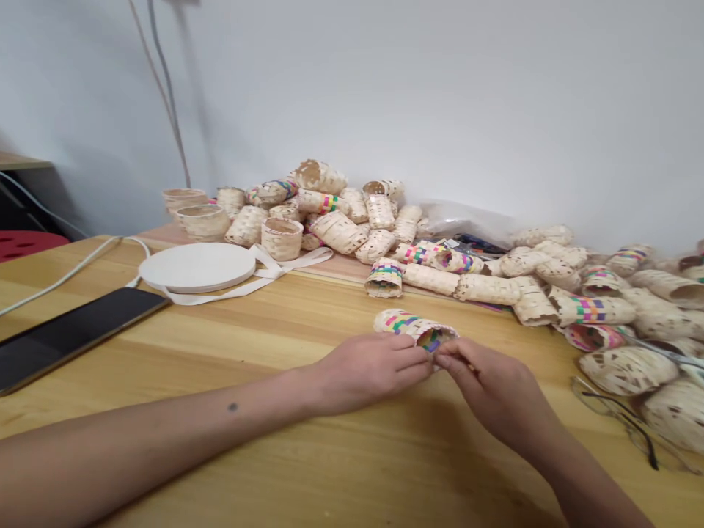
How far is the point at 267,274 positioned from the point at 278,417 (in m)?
0.311

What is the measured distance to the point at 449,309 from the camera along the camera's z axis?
416mm

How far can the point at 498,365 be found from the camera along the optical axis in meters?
0.183

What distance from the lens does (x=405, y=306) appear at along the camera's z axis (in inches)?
16.34

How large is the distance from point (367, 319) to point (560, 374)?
30.8 centimetres

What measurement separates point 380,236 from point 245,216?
0.289 meters

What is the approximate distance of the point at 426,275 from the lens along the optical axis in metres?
0.435

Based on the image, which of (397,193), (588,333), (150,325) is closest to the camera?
(150,325)

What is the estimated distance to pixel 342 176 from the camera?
57.8cm

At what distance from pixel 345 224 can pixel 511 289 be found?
0.367 metres

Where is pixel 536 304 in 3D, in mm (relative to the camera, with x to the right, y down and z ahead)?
(328, 95, 374)

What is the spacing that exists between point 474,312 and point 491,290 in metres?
0.064

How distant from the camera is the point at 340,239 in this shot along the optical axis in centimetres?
49.0

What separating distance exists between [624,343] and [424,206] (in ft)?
1.887

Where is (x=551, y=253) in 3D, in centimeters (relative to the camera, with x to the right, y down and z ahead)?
(45.6, -3.2, 47.9)

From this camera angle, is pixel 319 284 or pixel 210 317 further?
pixel 319 284

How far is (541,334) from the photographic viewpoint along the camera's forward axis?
15.09 inches

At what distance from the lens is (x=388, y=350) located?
0.683 ft

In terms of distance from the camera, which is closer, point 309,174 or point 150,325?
point 150,325

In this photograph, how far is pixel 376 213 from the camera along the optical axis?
1.811 ft

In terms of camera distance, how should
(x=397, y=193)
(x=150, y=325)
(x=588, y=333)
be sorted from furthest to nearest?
(x=397, y=193)
(x=588, y=333)
(x=150, y=325)

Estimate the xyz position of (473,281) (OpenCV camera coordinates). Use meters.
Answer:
(0.227, 0.044, 0.406)
